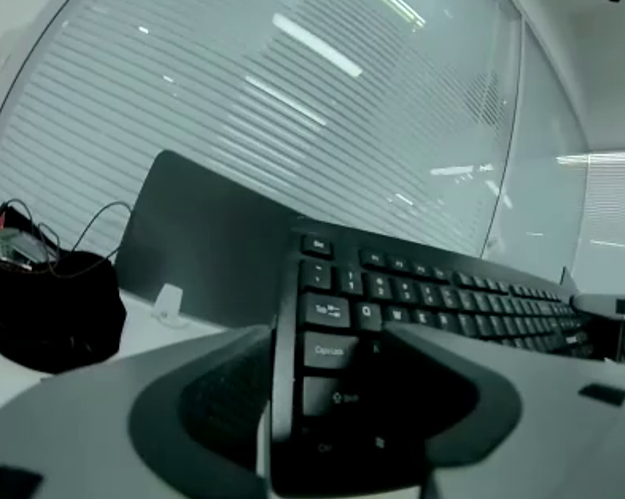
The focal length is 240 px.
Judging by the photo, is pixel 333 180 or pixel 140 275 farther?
pixel 333 180

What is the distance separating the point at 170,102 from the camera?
12.77 inches

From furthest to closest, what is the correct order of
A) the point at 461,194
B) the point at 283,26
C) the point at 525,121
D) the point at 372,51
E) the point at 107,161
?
1. the point at 525,121
2. the point at 461,194
3. the point at 372,51
4. the point at 283,26
5. the point at 107,161

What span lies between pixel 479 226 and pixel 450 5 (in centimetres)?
76.5

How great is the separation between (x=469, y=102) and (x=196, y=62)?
74.2 centimetres

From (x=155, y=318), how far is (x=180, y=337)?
0.055 meters

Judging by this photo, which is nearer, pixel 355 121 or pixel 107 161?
pixel 107 161

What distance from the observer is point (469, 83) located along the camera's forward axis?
55.2 cm

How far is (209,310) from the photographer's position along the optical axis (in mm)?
400

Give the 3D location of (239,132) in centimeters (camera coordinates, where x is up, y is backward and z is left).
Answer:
(19.8, -37.4, 12.9)

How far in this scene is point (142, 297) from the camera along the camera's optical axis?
358 millimetres

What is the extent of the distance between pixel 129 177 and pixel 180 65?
210mm

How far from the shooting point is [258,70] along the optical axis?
14.16 inches

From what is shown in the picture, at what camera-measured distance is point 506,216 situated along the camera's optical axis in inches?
27.23

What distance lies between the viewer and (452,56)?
0.513 m

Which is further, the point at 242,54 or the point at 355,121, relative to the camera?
the point at 355,121

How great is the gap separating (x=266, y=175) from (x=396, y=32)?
0.510 meters

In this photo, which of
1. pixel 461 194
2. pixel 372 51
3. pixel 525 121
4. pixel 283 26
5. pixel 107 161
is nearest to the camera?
pixel 107 161

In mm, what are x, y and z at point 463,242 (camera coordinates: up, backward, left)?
(11, -627, -438)

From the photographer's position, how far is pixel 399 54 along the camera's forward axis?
0.452 meters

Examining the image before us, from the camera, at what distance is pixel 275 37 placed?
0.354 metres

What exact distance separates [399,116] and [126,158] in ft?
1.837

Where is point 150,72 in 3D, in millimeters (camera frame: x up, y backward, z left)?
(290, -299, 283)
